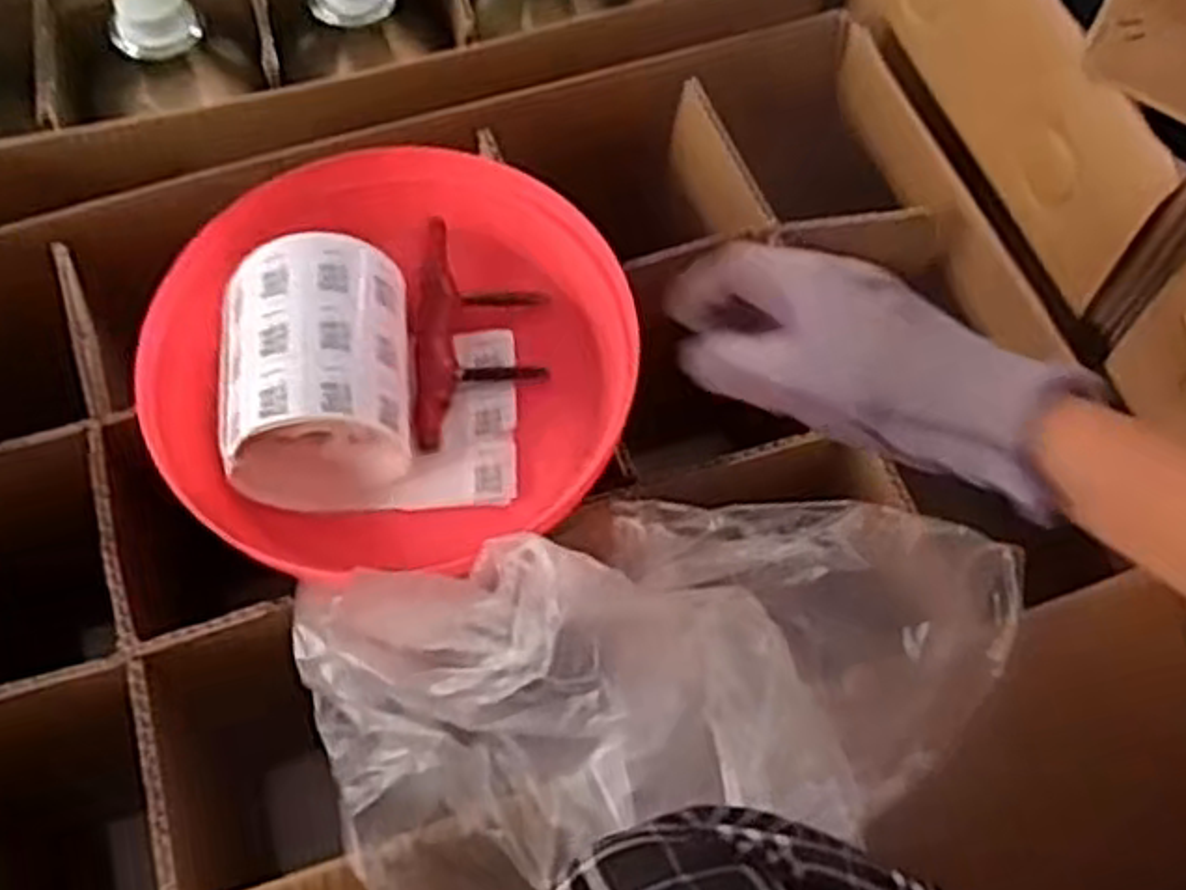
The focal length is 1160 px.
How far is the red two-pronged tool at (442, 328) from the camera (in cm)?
59.0
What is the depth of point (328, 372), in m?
0.513
